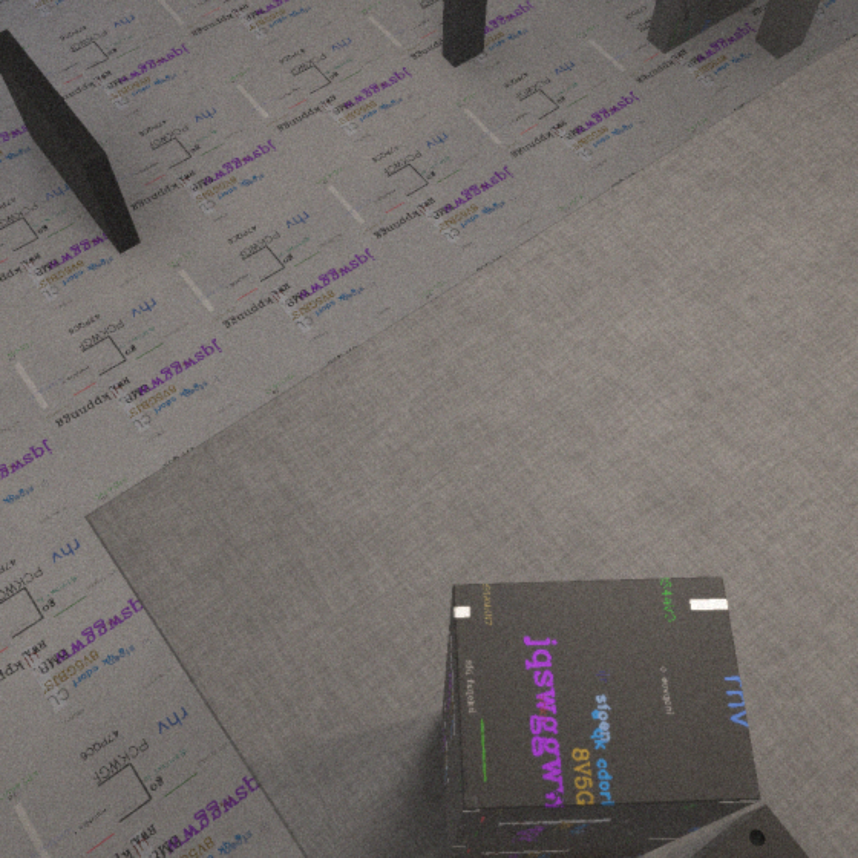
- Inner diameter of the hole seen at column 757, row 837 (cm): 0.9 cm
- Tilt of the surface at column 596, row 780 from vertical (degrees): 90 degrees
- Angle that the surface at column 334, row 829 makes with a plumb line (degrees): 90 degrees
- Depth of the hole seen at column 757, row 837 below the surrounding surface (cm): 0.9 cm
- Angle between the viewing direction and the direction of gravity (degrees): 27 degrees
